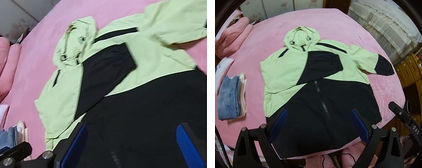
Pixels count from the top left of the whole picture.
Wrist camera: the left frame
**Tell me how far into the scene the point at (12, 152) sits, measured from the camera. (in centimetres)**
14.0

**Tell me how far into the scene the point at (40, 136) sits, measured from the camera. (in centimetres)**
57.8

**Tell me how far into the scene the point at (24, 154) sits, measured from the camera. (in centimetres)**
15.8

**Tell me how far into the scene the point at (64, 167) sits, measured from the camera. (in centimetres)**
7.4

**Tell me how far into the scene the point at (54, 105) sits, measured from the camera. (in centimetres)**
57.9

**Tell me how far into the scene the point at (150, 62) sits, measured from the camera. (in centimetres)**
38.6

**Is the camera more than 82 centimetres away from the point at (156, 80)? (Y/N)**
N

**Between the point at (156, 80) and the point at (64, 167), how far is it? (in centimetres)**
31.8

